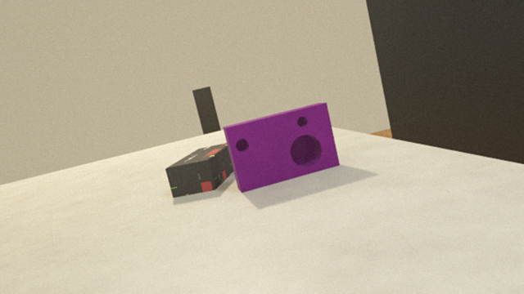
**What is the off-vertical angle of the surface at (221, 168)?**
0°

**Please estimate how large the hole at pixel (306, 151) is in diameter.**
4 cm

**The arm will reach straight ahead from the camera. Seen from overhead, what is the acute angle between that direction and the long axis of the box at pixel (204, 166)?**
12°

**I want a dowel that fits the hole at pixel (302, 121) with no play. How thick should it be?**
1 cm

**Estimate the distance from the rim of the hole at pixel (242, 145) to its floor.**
1 cm

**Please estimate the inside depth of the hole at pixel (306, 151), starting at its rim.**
2 cm

